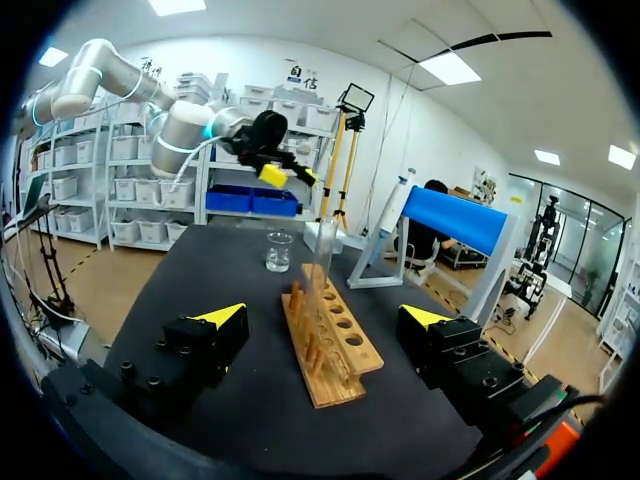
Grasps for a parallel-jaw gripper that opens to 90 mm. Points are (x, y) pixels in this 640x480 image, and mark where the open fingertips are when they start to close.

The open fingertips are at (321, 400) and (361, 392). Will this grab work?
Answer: No

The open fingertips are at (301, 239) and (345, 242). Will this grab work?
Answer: Yes

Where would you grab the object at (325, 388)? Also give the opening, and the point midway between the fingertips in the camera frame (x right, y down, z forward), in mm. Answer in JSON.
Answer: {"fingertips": [[309, 235], [348, 246]], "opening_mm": 48, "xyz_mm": [5, 9, 247]}

